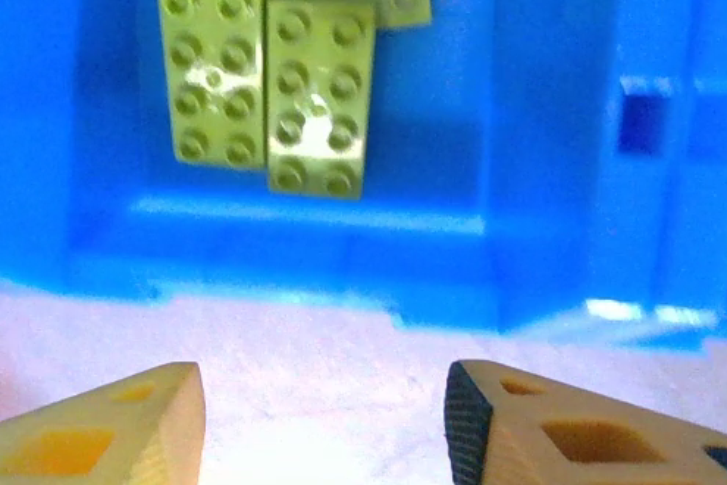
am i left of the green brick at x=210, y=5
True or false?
false
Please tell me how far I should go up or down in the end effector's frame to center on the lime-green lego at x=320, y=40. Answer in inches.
up by 1.3 in
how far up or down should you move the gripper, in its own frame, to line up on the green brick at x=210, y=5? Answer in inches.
up by 1.7 in
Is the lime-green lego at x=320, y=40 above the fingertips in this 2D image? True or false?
true
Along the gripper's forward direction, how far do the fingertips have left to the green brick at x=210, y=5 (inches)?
4.0 in
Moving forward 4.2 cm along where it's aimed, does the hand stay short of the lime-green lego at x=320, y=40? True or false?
true
